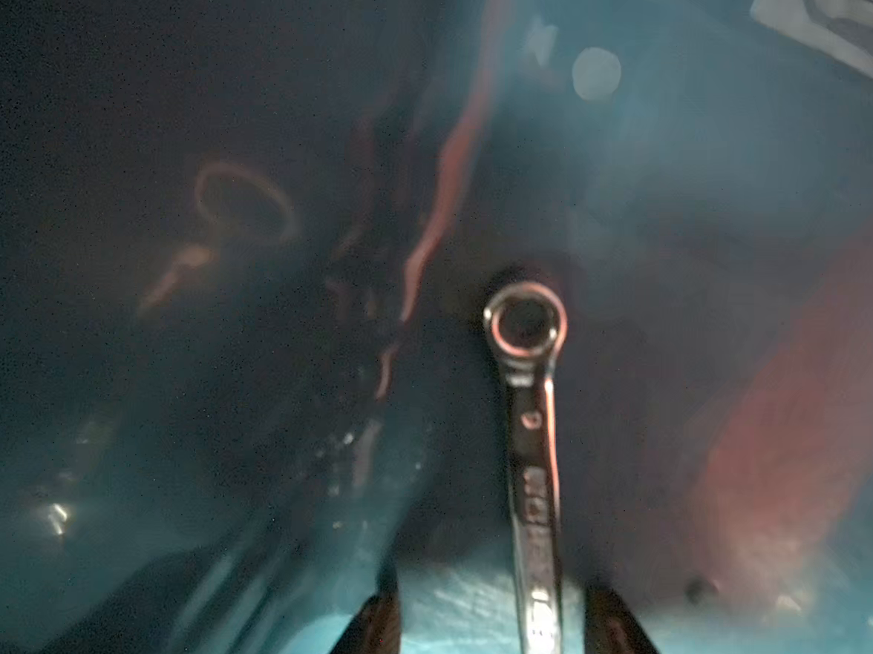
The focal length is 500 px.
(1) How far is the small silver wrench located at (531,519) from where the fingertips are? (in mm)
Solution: 25
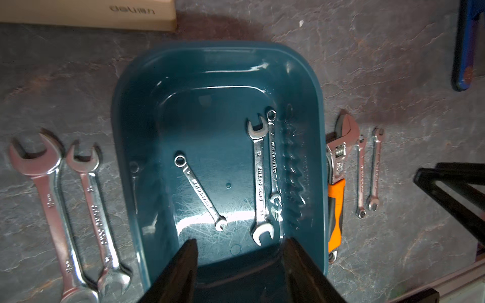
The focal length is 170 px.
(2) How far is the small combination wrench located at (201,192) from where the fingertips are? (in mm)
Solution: 104
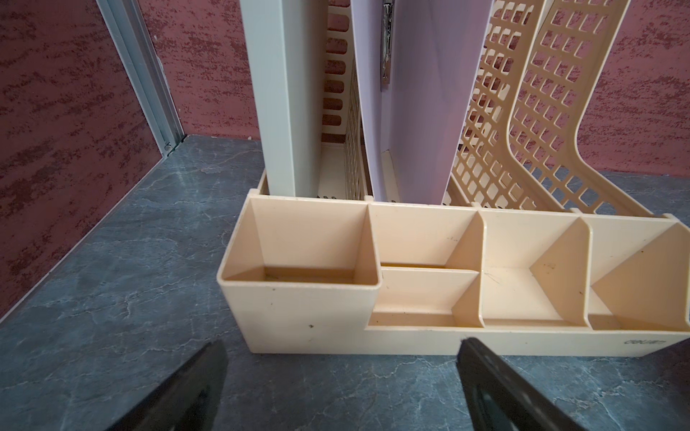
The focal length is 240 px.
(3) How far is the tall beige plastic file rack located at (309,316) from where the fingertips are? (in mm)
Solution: 51
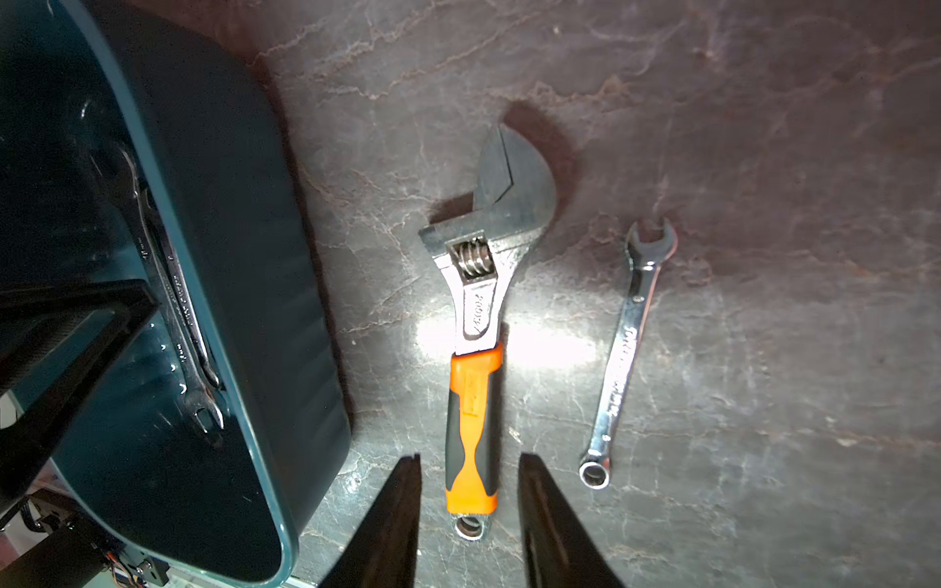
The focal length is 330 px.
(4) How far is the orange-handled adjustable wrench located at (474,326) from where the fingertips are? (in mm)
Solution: 61
